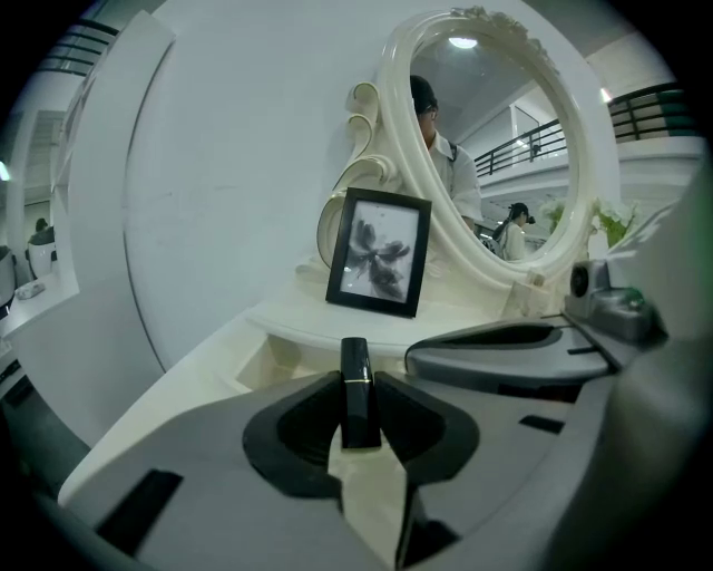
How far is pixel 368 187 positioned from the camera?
0.224 m

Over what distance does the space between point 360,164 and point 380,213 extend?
0.082 m

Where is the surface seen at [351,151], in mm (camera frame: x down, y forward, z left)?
(-223, 231, 6)

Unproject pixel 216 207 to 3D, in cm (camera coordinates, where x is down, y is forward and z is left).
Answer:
(-17.5, 28.9, 30.7)

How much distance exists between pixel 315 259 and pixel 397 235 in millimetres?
129

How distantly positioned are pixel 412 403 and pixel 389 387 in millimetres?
24

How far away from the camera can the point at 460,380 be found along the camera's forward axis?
71 mm

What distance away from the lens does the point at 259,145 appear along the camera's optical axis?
0.797 feet

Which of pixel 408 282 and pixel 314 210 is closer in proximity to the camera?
pixel 408 282

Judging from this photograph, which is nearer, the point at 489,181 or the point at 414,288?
the point at 414,288

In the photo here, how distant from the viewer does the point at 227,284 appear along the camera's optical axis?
1.121ft

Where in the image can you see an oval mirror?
(501, 155)

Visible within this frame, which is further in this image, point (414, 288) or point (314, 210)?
point (314, 210)

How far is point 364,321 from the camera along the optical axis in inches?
7.26

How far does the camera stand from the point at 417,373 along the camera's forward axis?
94 mm

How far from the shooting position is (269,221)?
289mm

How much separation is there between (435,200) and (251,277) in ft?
1.215

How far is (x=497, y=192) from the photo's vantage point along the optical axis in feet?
9.551
